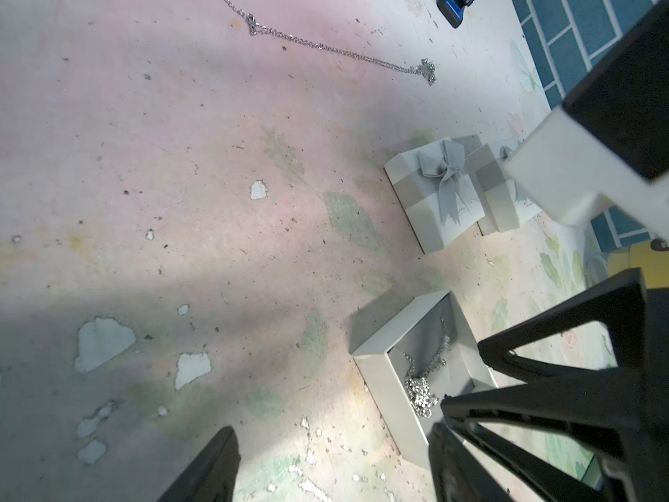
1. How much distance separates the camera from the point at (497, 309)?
About 25.7 centimeters from the camera.
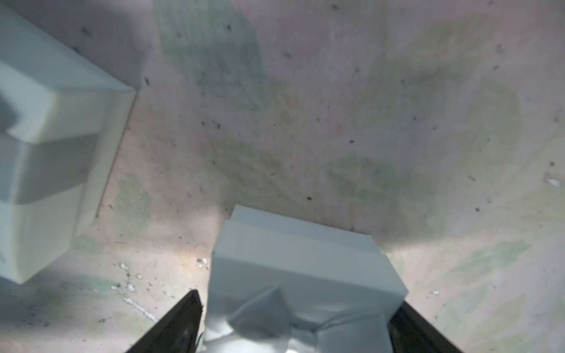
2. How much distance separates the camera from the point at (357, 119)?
About 8.4 centimeters from the camera.
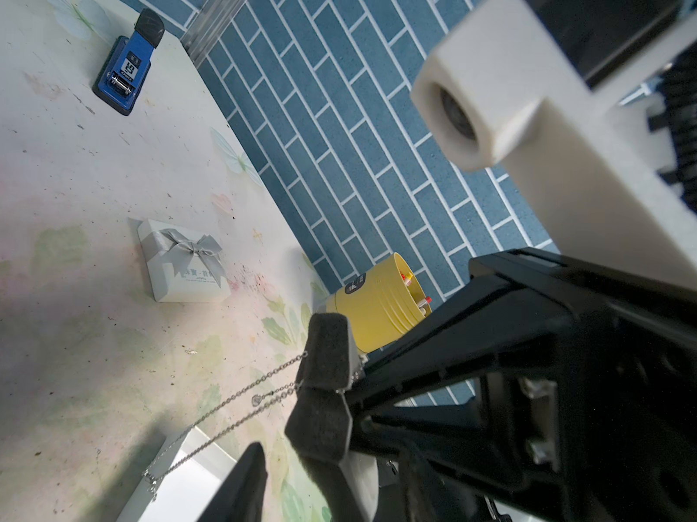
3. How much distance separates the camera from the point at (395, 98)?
About 53.6 centimeters from the camera.
